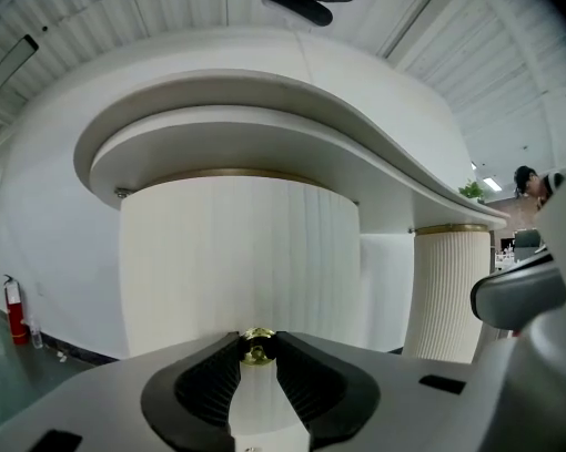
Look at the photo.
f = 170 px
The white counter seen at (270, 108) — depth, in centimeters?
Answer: 10.1 centimeters from the camera.
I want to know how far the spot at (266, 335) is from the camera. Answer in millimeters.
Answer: The camera is 92 millimeters from the spot at (266, 335).
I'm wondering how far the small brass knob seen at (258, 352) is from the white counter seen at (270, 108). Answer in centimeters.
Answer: approx 15.8 centimeters
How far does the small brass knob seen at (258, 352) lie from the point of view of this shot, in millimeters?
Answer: Close to 87 millimeters.
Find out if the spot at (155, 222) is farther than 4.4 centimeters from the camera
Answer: yes
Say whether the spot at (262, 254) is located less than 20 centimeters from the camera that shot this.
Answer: yes
